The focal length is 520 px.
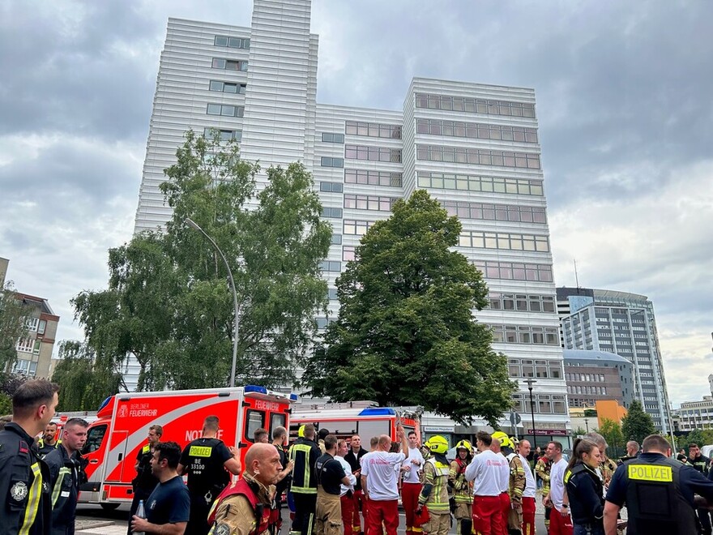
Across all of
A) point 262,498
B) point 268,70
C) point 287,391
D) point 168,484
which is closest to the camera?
point 262,498

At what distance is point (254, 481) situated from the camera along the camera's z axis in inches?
144

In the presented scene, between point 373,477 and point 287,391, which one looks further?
point 287,391

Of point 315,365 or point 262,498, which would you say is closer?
point 262,498

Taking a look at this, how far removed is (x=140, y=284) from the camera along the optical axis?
82.1 feet

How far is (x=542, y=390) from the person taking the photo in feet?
142

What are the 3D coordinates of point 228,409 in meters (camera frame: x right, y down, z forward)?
(-3.25, 3.60, 13.28)

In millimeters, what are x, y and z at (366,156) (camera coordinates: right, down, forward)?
(1003, -11034, 51969)

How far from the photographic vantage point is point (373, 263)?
1069 inches

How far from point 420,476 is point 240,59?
4761cm

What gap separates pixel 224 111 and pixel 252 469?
47745 mm

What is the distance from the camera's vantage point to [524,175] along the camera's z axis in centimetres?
4847

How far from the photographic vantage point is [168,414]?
1380 cm

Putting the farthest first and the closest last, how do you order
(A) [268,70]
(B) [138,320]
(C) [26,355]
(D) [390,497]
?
(C) [26,355], (A) [268,70], (B) [138,320], (D) [390,497]

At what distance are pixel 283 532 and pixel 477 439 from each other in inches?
231

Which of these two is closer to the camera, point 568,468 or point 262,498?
point 262,498

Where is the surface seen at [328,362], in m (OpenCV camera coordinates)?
(-1.42, 4.84, 26.70)

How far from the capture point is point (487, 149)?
160 feet

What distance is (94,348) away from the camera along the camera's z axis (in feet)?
79.7

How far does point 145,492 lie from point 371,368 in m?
16.5

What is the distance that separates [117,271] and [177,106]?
83.3 ft

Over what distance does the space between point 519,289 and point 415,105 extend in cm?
1933

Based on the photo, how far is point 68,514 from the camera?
4.93 m
